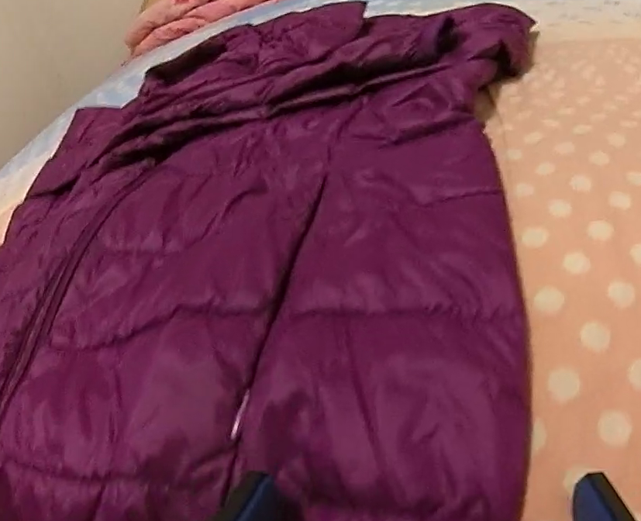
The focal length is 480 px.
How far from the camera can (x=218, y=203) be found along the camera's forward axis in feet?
0.748

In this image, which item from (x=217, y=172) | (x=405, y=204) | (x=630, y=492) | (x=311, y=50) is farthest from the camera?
(x=311, y=50)

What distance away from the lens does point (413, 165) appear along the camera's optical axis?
205 mm

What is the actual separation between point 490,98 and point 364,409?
225mm

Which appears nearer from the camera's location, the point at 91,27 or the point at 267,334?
the point at 267,334

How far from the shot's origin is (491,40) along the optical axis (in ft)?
0.902

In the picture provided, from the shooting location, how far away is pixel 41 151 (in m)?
0.829

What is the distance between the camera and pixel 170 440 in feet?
0.444

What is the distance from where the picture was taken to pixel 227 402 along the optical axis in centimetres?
13.9

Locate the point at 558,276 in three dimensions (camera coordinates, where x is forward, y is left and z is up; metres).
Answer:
(0.145, -0.079, -0.003)

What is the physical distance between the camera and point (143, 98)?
37.0 cm

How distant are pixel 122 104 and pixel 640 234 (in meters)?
0.817

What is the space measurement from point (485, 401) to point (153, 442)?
102mm

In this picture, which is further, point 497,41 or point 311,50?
point 311,50

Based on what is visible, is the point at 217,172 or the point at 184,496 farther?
the point at 217,172

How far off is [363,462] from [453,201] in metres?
0.107

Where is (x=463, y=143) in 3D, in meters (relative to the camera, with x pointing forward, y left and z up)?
(0.206, -0.062, 0.055)

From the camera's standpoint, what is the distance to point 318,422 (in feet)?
0.403

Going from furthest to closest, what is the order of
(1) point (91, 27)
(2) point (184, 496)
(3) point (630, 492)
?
(1) point (91, 27) → (2) point (184, 496) → (3) point (630, 492)

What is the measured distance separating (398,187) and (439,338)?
0.083 m

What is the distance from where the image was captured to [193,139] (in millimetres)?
299

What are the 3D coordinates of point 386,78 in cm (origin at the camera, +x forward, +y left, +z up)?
(27.0, -3.4, 11.0)

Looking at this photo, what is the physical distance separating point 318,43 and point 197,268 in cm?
21.5
